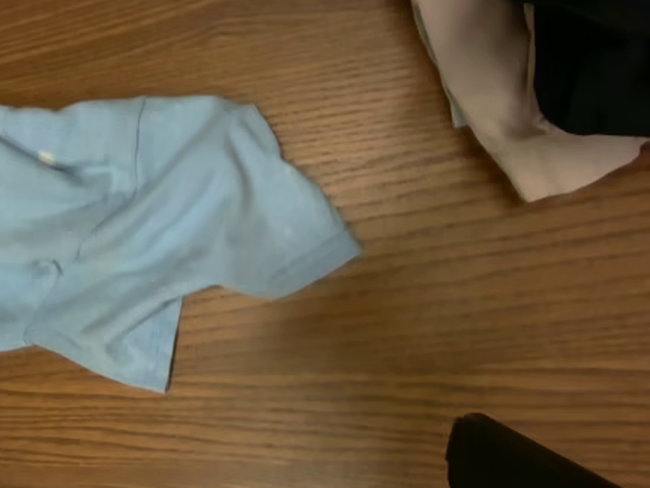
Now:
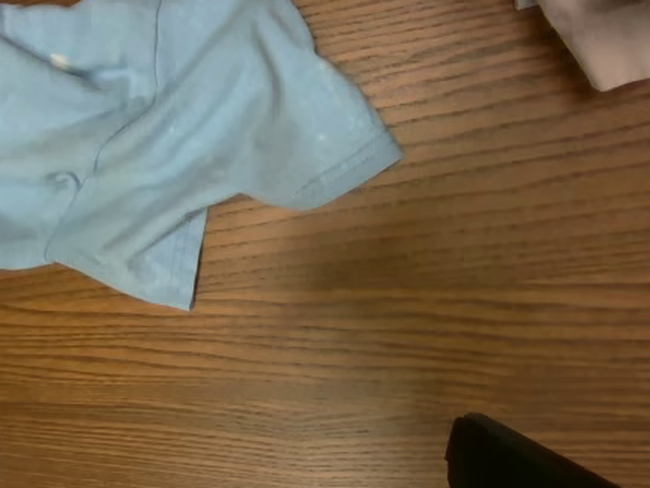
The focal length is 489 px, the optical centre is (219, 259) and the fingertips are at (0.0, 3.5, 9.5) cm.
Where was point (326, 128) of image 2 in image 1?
[292, 224]
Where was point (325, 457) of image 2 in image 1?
out of view
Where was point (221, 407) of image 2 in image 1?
out of view
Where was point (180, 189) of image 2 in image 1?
[158, 278]
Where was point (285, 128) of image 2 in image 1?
[255, 223]
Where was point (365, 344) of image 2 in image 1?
[333, 426]
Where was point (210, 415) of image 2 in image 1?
out of view
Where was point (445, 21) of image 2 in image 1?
[394, 134]
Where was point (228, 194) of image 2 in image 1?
[203, 285]
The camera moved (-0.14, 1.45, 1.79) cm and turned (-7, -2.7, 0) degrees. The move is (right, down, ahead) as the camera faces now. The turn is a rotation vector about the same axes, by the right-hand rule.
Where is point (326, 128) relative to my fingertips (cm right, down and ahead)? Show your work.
In image 1: (292, 224)
Lens distortion: small
With the camera's turn undone = (292, 224) rotated by (7, 2.7, 0) degrees = (317, 163)
Parallax in y = 163 - 128 = 35 px
Pixels from centre = 163 - 259 = -96 px
Depth = (focal length · move down - pixels from centre · move ahead) / parallax = (489 · 1.45 - (-96) · 1.79) / 35 = (709.05 - (-171.84)) / 35 = 880.89 / 35 = 25.2 cm
Right of the camera = (x - centre x) · depth / focal length = (326 - 219) · 25.2 / 489 = 5.5 cm
Down from the camera = (y - centre y) · depth / focal length = (128 - 259) · 25.2 / 489 = -6.8 cm
From the fingertips = (right, down, depth) - fingertips = (5.5, -6.8, 25.2) - (0.0, 3.5, 9.5) = (5.5, -10.3, 15.7) cm
Is that point where the fingertips would close? no
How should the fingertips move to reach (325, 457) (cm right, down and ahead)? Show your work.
In image 1: out of view, so can't triangulate
Depth by eye ≈ 28.7 cm
Right of the camera = (x - centre x) · depth / focal length = (325 - 219) · 28.7 / 489 = 6.2 cm
Down from the camera = (y - centre y) · depth / focal length = (457 - 259) · 28.7 / 489 = 11.6 cm
From the fingertips = (right, down, depth) - fingertips = (6.2, 11.6, 28.7) - (0.0, 3.5, 9.5) = (6.2, 8.1, 19.2) cm
Is that point where the fingertips would close? no
